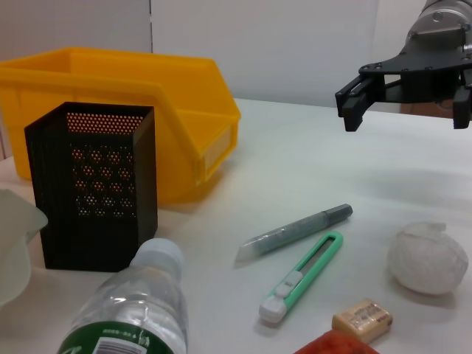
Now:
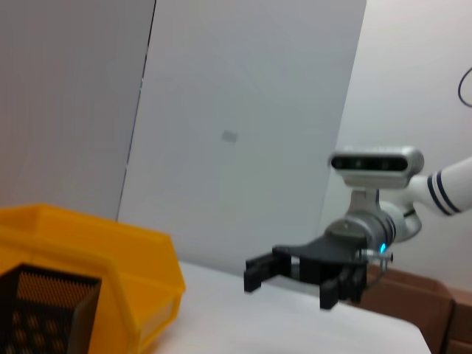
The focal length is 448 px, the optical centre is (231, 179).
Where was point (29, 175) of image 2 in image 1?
[49, 17]
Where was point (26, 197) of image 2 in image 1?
[52, 42]
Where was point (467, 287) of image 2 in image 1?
out of view
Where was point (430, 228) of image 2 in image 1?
out of view
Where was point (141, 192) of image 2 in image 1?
[171, 26]
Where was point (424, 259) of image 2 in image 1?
out of view
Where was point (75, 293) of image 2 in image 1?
[129, 125]
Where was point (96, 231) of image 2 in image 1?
[134, 66]
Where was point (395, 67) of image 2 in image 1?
out of view
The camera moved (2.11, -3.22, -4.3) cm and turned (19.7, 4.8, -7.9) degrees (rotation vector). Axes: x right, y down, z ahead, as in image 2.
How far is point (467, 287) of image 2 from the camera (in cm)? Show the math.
Same point in image 1: out of view, so can't triangulate
Depth ~ 292.9 cm
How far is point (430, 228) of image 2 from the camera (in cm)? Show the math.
Same point in image 1: out of view, so can't triangulate
Depth ~ 296.3 cm
